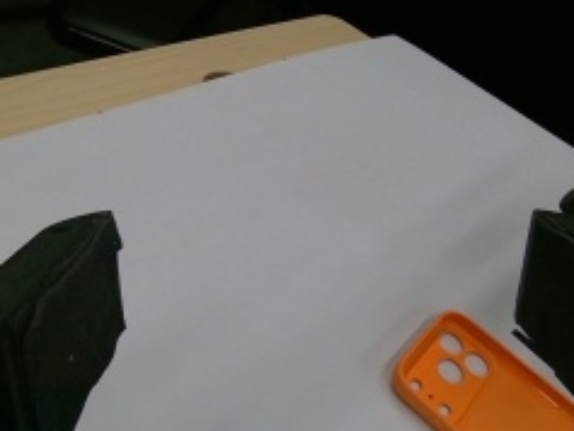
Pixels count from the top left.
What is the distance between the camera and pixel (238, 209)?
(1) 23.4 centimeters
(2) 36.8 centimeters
(2) 36.8 centimeters
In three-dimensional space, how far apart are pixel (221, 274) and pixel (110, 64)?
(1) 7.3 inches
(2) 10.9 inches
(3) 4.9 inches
(2) 10.9 inches
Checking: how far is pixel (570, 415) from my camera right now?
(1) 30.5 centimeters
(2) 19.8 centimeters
(1) 30.5 centimeters
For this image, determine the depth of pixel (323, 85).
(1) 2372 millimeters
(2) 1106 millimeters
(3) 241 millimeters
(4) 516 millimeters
(4) 516 millimeters
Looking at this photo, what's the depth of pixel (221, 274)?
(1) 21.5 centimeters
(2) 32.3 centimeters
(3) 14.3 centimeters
(2) 32.3 centimeters
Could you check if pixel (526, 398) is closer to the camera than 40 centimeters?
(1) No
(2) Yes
(2) Yes
